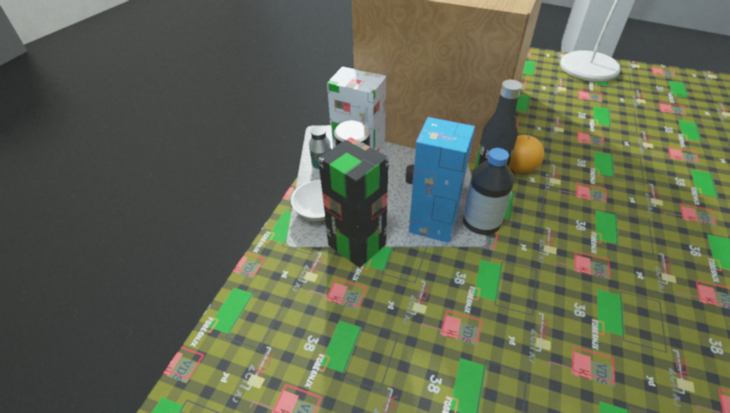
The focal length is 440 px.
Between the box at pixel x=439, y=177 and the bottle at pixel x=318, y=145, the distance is 11.1 in.
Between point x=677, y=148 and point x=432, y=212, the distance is 24.3 in.
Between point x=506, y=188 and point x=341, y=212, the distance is 10.6 in.
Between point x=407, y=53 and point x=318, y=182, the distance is 11.6 in.
